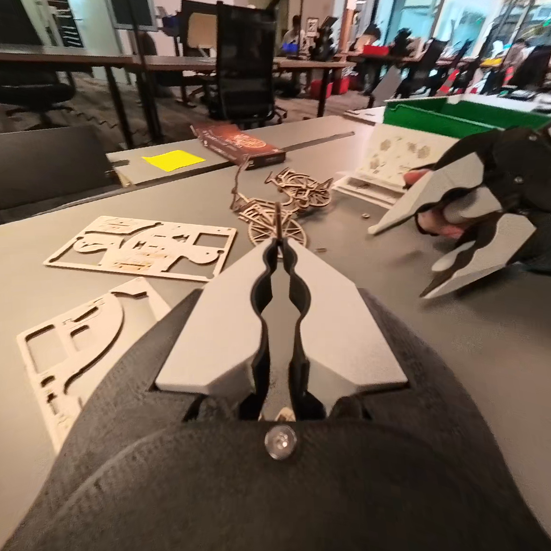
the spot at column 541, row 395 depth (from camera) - 18 centimetres
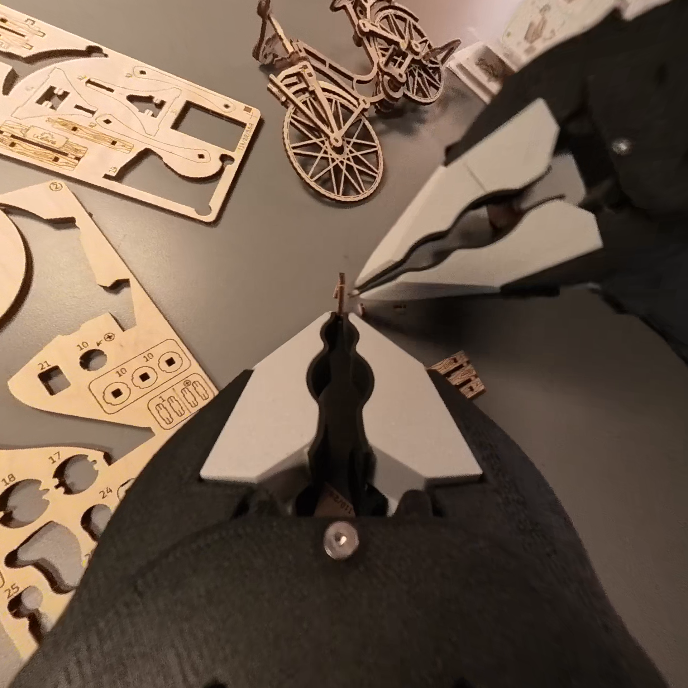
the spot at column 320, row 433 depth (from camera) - 7 centimetres
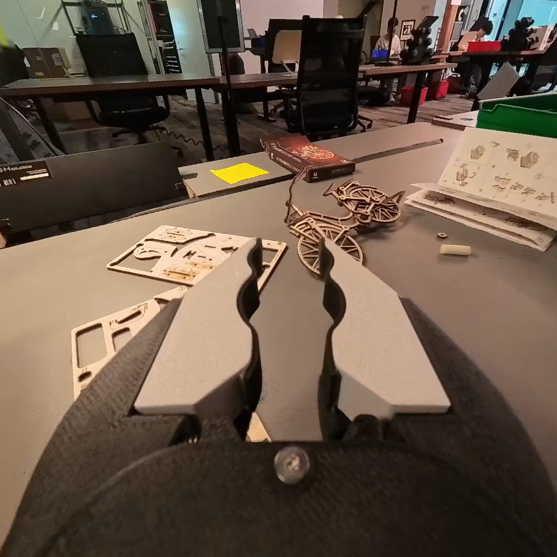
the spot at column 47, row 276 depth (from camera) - 30 centimetres
